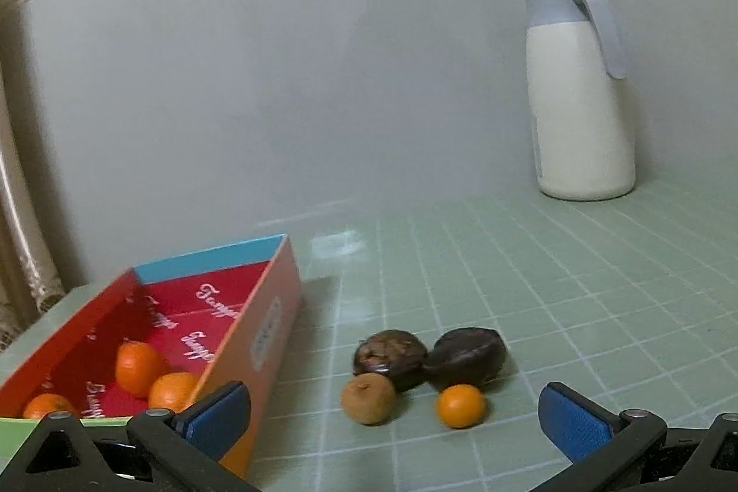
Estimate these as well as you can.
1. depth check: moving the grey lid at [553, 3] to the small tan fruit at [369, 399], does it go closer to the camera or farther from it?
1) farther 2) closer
2) closer
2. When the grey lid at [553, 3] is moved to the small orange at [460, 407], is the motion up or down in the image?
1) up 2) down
2) down
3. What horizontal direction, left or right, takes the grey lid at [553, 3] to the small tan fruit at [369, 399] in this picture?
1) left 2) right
1) left
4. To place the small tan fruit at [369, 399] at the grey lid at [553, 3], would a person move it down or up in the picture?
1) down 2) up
2) up
